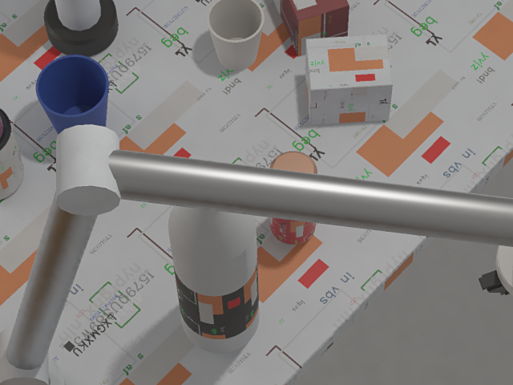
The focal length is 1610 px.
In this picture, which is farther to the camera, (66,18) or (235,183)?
(66,18)

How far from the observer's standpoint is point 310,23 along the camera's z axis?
192.2 centimetres

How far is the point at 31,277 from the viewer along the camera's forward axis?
150.1 cm

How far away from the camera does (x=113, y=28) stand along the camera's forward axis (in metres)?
1.971

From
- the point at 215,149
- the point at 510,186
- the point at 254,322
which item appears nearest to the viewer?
the point at 254,322

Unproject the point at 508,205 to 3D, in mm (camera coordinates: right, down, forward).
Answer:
(209, 11, 1336)

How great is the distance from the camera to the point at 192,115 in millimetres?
1942

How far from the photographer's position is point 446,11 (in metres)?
2.005

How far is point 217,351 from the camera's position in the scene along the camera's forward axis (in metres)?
1.793

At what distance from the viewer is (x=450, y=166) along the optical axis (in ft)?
6.242

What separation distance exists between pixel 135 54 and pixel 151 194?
0.686 meters

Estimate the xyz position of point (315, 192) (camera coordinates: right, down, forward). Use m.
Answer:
(0.048, 0.000, 1.324)

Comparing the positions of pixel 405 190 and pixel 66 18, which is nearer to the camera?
pixel 405 190

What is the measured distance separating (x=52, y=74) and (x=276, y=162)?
30.8 centimetres

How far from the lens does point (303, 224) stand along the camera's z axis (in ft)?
5.953

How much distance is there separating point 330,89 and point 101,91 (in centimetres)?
27.1

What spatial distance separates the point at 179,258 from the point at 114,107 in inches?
15.27
